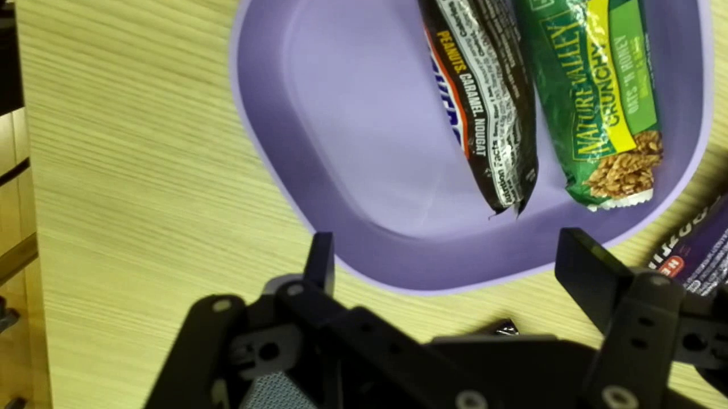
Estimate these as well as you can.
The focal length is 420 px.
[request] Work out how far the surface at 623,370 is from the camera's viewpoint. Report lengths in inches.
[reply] 2.9 inches
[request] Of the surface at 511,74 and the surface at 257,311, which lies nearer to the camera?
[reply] the surface at 257,311
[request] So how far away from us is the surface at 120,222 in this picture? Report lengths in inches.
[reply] 10.1 inches
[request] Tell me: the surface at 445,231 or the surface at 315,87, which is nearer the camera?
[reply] the surface at 315,87
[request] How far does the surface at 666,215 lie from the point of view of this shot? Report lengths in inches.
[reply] 8.9 inches
